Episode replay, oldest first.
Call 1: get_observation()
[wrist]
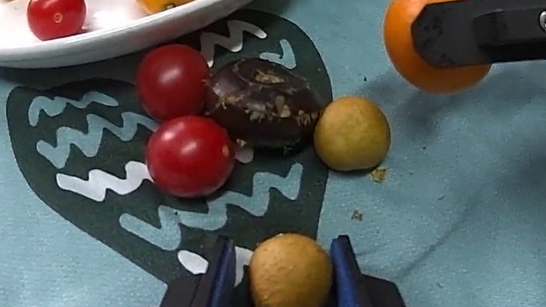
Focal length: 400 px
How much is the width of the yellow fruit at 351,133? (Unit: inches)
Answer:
1.1 inches or so.
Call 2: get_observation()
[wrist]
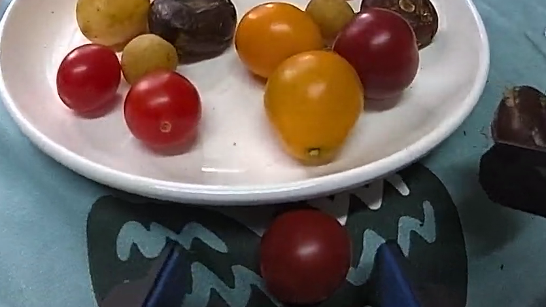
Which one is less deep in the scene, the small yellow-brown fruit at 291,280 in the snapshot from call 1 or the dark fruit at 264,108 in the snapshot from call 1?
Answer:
The small yellow-brown fruit is nearer the lens.
